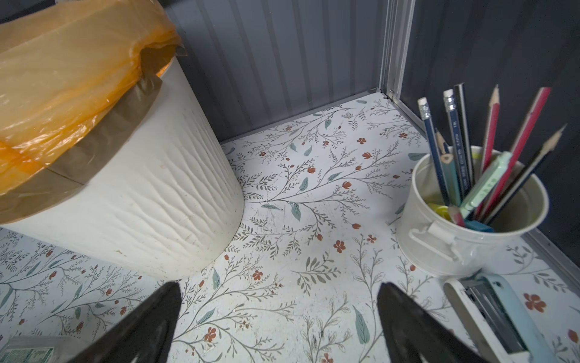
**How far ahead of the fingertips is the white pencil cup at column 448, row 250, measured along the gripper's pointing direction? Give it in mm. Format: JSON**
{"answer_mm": 76}

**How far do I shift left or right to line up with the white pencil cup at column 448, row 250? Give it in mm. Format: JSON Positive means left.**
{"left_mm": -159}

